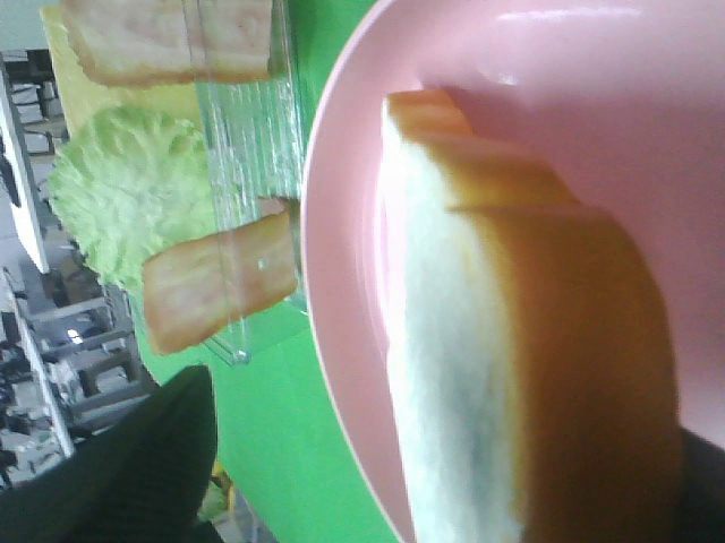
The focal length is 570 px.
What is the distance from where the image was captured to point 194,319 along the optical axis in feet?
0.765

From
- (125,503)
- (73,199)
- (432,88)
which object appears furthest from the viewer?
(73,199)

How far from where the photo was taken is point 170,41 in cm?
22.0

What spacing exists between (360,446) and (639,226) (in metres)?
0.133

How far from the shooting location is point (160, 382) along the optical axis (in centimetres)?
64.8

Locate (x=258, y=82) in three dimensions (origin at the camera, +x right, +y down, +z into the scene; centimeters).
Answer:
(-4.8, -7.8, 26.2)

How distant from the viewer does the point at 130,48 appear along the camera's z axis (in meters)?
0.210

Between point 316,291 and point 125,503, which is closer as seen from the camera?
point 125,503

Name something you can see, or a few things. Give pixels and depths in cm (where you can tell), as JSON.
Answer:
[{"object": "plate", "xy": [363, 225], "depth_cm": 22.2}, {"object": "slice", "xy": [510, 341]}]

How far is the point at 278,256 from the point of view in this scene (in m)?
0.272

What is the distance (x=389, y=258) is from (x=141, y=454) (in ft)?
0.483

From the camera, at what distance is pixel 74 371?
369.1 centimetres

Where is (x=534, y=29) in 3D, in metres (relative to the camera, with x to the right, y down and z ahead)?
(0.045, -0.058, 0.150)

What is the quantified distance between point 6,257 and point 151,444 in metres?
5.703

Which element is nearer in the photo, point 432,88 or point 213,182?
point 432,88

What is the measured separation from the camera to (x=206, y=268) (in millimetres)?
239

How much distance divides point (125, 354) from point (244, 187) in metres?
3.974

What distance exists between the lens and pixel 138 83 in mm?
215
